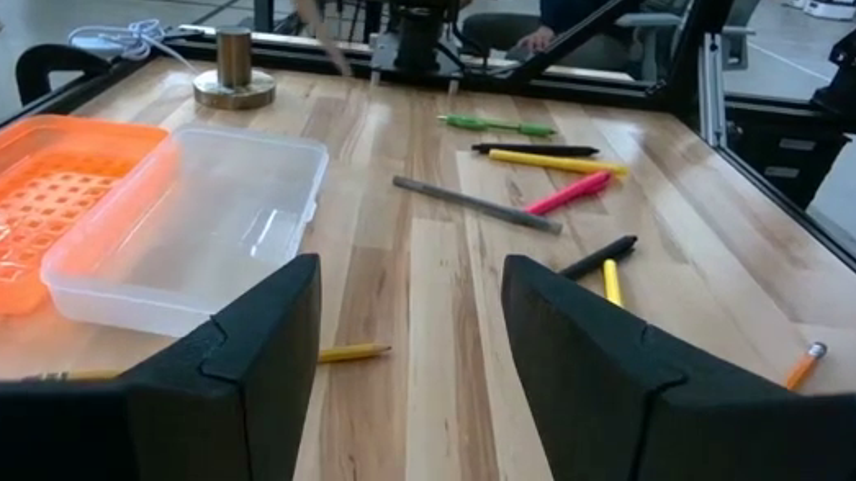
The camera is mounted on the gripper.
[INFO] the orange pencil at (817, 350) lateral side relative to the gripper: right
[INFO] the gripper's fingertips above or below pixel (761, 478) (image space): above
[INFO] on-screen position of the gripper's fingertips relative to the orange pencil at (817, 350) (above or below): above
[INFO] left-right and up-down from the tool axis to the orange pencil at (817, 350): right by 27.1 centimeters and down by 15.3 centimeters
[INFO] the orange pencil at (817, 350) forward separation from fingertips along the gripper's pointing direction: 18.2 centimeters
